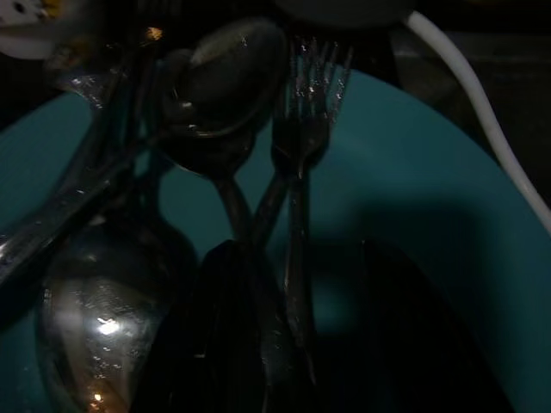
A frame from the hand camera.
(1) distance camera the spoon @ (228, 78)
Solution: approximately 151 mm
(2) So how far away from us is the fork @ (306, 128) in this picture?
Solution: approximately 153 mm
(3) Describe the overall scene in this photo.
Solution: The photo is a dim, close-up view of metal utensils, including spoons and forks, piled on a teal surface with a rounded edge. Dark shapes rise from the bottom of the view, and a pale cord-like strip curves down the right side. The background is mostly dark.
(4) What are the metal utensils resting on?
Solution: A teal plate
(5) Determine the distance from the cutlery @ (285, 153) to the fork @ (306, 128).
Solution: approximately 16 mm
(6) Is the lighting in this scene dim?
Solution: Yes, it is quite dark.
